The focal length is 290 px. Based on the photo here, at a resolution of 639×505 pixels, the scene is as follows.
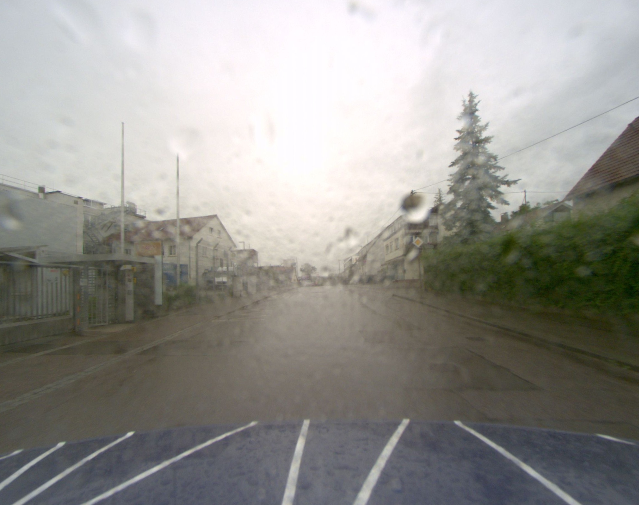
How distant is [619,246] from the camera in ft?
21.0

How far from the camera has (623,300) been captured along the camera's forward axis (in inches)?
248

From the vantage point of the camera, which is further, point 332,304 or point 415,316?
point 332,304

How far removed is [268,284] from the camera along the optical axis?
34.7 m

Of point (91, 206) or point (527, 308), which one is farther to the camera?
point (91, 206)

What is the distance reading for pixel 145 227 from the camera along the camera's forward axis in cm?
4442

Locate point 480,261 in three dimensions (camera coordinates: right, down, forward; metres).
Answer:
(6.35, 0.38, 11.95)

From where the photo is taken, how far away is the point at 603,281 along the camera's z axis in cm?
688

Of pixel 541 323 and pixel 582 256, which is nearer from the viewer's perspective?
pixel 582 256

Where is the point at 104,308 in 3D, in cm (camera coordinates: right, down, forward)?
(-795, 207, 1034)

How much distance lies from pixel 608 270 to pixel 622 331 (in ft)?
4.76

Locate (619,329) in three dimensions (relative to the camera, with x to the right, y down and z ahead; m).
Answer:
(6.63, 1.74, 6.72)

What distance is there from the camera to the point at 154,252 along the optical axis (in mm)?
12045

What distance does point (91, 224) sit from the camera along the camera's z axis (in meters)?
40.2

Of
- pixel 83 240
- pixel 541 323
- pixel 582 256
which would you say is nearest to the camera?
pixel 582 256

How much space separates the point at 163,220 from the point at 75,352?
43602mm

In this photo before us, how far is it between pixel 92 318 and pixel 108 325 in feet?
7.22

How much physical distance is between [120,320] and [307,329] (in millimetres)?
7376

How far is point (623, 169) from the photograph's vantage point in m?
16.1

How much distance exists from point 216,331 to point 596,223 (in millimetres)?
10038

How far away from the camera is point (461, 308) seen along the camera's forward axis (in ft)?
37.2

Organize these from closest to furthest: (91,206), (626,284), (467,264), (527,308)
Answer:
(626,284) → (527,308) → (467,264) → (91,206)

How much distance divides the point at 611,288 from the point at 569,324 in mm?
1445
